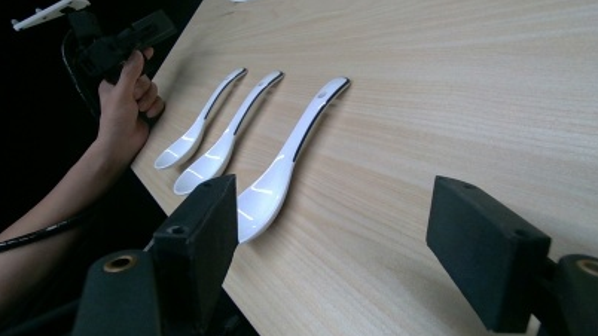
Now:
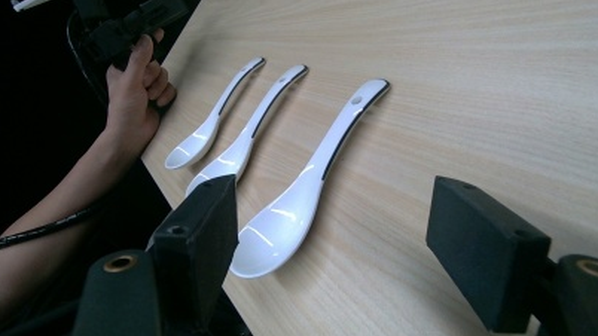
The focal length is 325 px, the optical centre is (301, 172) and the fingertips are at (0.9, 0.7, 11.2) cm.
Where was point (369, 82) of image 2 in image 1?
[333, 80]
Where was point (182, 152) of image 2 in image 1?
[170, 154]
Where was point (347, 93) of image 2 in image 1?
[315, 91]
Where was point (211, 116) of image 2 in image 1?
[198, 121]
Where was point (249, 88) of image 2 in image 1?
[232, 95]
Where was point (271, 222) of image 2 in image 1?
[251, 200]
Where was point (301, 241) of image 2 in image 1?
[275, 215]
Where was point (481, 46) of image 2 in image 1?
[420, 46]
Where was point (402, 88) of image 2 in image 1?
[361, 83]
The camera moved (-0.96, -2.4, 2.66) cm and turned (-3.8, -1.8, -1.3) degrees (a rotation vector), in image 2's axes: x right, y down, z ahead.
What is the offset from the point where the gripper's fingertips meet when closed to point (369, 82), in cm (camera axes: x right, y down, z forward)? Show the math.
In image 1: (333, 80)
Lens distortion: small
With the camera's turn undone = (333, 80) rotated by (3.8, 1.8, 1.3) degrees = (347, 57)
Disparity in y = 57 - 82 = -25 px
Pixels from centre = 57 - 172 = -115 px
Depth = (focal length · move down - pixels from centre · move ahead) / disparity = (325 · (-2.4) - (-115) · 2.66) / (-25) = (-780 - (-305.9)) / (-25) = -474.1 / (-25) = 19.0 cm
Right of the camera = (x - centre x) · depth / focal length = (369 - 301) · 19.0 / 325 = 4.0 cm
Down from the camera = (y - centre y) · depth / focal length = (82 - 172) · 19.0 / 325 = -5.3 cm
From the fingertips = (right, down, depth) - fingertips = (4.0, -5.3, 19.0) - (0.9, 0.7, 11.2) = (3.1, -6.0, 7.8) cm
Between the fingers? no
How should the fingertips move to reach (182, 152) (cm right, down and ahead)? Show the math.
In image 1: (170, 154)
Lens distortion: small
With the camera's turn undone = (170, 154) rotated by (3.8, 1.8, 1.3) degrees = (182, 130)
Disparity in y = 130 - 152 = -22 px
Pixels from centre = 130 - 172 = -42 px
Depth = (focal length · move down - pixels from centre · move ahead) / disparity = (325 · (-2.4) - (-42) · 2.66) / (-22) = (-780 - (-111.72)) / (-22) = -668.28 / (-22) = 30.4 cm
Right of the camera = (x - centre x) · depth / focal length = (182 - 301) · 30.4 / 325 = -11.1 cm
Down from the camera = (y - centre y) · depth / focal length = (152 - 172) · 30.4 / 325 = -1.9 cm
From the fingertips = (right, down, depth) - fingertips = (-11.1, -1.9, 30.4) - (0.9, 0.7, 11.2) = (-12.0, -2.6, 19.2) cm
Between the fingers? no
